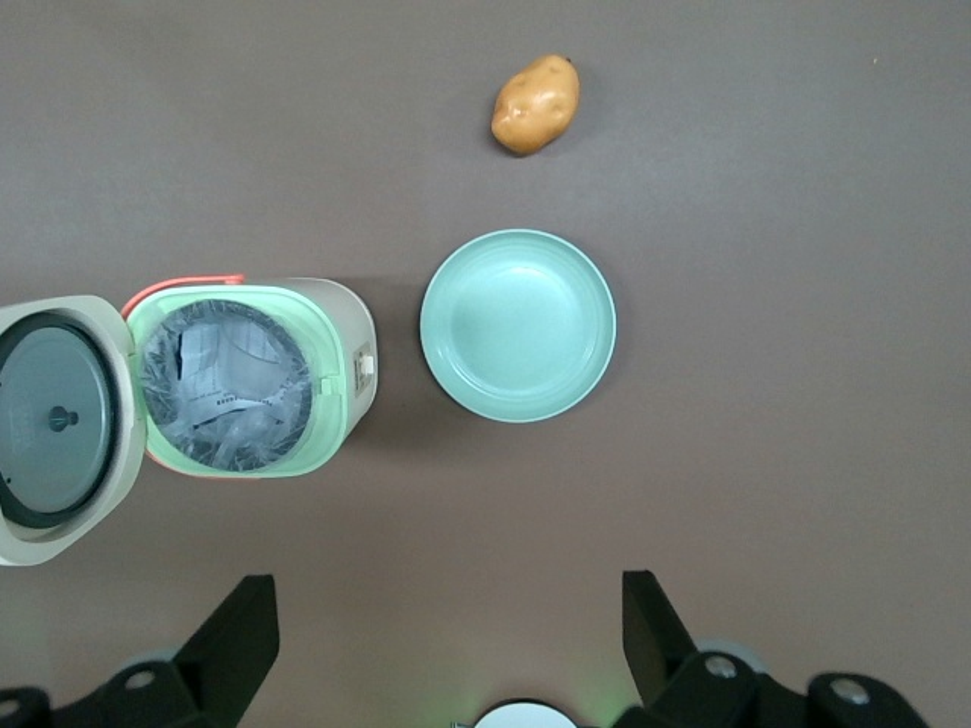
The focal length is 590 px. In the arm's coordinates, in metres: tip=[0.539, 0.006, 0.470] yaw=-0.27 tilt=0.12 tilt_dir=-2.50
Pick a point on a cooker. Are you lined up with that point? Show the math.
Cooker: at (251, 378)
Spot straight below the gripper: (517, 316)
Gap right in the image ≈ -0.203 m
Gap up in the image ≈ -0.021 m
Image right, in the arm's axes = (cos(yaw), sin(yaw)) = (cos(-0.27), sin(-0.27)) = (0.964, -0.267)
Image up, in the arm's axes = (-sin(yaw), cos(yaw)) = (0.267, 0.964)
Move = gap right * image right + gap up * image up = -0.203 * (0.964, -0.267) + (-0.021) * (0.267, 0.964) = (-0.201, 0.034) m
Target = tip + move = (0.539, 0.006) + (-0.201, 0.034) = (0.338, 0.040) m
Length of the move = sqrt((-0.201)^2 + 0.034^2) = 0.204 m
Lined up (within 0.02 m)? 0.204 >= 0.02, so no
